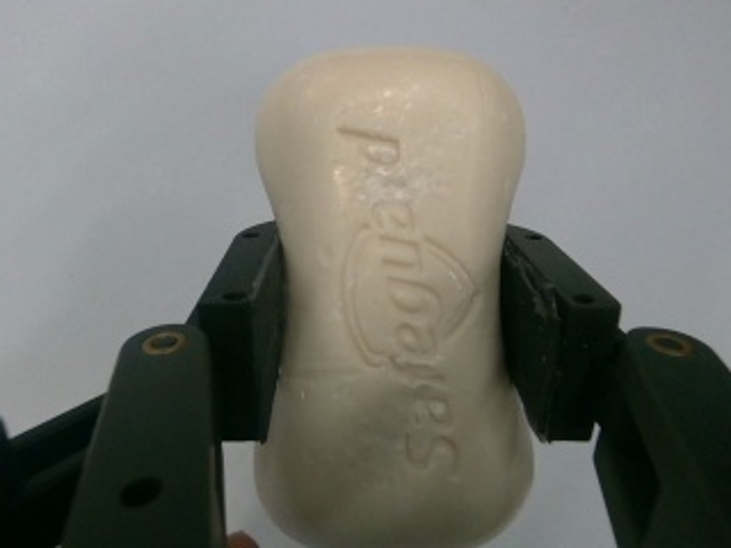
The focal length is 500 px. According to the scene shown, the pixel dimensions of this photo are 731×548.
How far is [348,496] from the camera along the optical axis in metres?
0.076

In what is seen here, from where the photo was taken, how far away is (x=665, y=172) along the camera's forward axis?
203 mm

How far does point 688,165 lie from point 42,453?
0.773 feet

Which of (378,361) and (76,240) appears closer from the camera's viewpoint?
(378,361)

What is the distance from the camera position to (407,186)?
74mm

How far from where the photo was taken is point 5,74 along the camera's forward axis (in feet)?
0.617

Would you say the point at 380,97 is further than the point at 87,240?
No

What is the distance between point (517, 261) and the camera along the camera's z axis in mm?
87

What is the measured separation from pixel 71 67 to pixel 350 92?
0.564 ft

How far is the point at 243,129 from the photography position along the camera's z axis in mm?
190

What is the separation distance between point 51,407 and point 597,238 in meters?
0.207

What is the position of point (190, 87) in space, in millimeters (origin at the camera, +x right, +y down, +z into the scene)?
(-69, -74, 193)

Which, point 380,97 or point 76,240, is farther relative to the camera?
point 76,240

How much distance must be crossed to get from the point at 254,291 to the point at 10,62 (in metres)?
0.189

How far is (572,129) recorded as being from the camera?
202 millimetres

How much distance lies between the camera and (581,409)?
75mm

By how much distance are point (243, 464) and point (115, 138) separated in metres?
0.130

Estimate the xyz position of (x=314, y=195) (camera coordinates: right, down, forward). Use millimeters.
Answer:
(-8, -12, 75)

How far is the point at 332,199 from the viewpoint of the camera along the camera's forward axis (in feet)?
0.244

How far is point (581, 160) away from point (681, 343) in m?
0.147

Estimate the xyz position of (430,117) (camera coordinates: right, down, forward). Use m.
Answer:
(0.010, -0.023, 0.074)
